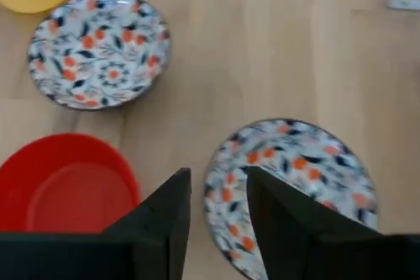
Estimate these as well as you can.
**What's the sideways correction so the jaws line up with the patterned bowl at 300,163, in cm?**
right by 8.1 cm

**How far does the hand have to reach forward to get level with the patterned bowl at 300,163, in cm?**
about 11.0 cm

